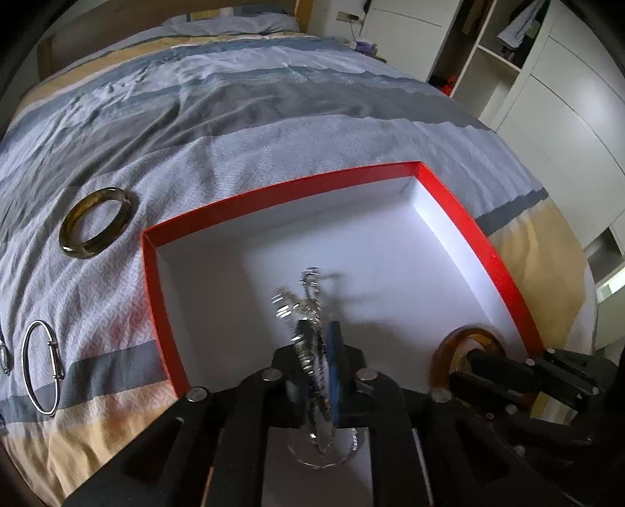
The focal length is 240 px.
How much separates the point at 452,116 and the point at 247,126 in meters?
0.421

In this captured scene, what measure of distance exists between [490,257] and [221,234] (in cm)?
18.8

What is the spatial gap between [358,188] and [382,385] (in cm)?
13.4

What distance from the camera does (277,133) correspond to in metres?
0.216

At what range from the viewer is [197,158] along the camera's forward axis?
18.2cm

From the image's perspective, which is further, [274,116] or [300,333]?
[274,116]

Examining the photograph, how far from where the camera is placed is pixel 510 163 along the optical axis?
328 millimetres

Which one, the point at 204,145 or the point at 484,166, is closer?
the point at 204,145

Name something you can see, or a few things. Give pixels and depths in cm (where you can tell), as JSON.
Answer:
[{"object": "dark bangle", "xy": [96, 222]}, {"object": "bedspread", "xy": [242, 117], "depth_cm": 22.5}, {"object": "silver bracelet", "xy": [41, 367]}]

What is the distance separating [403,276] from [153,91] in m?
0.481

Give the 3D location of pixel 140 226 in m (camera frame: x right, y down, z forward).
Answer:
(-0.129, -0.029, 0.139)

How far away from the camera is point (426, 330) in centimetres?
14.5

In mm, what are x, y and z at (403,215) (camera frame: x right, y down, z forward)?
(72, -42, 192)

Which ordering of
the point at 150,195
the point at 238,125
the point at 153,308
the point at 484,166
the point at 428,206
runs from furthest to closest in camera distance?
the point at 484,166, the point at 238,125, the point at 428,206, the point at 150,195, the point at 153,308

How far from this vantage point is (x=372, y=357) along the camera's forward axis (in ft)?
0.430

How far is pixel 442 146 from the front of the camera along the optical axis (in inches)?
10.80

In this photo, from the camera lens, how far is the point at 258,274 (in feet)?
0.462

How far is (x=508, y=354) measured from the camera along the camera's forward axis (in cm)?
14.3
